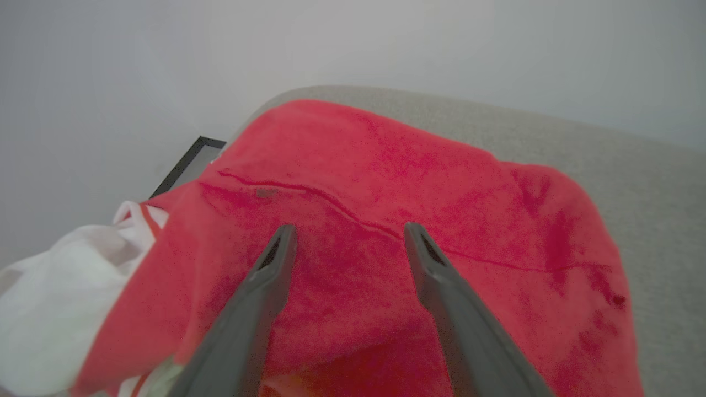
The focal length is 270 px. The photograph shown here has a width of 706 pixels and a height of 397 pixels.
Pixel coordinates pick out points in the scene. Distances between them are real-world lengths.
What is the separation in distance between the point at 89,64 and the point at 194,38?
183 millimetres

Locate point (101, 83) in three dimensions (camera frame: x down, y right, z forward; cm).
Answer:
(-19.8, -45.2, 47.4)

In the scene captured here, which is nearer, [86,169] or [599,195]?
[599,195]

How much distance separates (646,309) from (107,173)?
0.796 m

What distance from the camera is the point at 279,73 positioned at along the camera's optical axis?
0.462m

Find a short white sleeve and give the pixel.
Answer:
[49,308]

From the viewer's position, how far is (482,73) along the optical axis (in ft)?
1.126

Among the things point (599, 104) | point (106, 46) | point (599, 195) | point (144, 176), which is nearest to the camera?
point (599, 195)

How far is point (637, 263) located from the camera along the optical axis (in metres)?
0.195

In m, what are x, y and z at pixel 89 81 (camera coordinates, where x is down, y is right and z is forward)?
(-0.195, -0.459, 0.457)

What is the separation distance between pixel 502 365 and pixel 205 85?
655mm

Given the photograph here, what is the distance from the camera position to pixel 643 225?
0.218 m

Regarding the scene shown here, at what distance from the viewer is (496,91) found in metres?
0.353

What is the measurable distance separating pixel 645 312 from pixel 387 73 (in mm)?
361

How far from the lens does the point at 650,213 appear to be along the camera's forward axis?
226mm

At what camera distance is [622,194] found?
237 mm

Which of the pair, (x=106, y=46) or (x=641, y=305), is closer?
(x=641, y=305)

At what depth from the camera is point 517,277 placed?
19.0cm
